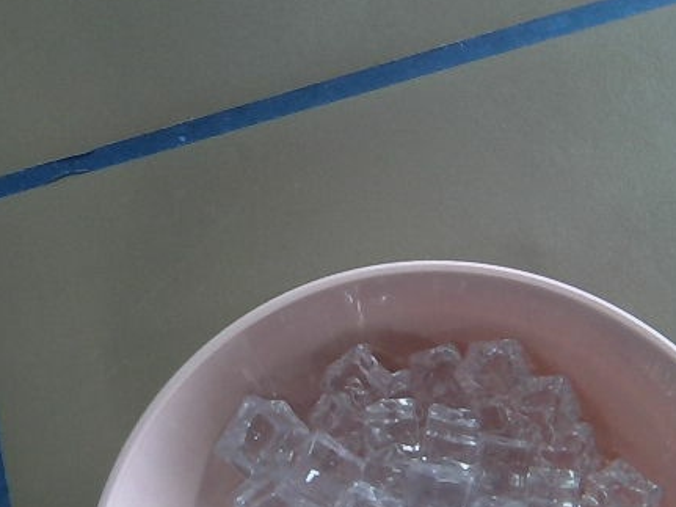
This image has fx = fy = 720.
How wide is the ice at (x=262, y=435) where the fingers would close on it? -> around 2.5cm
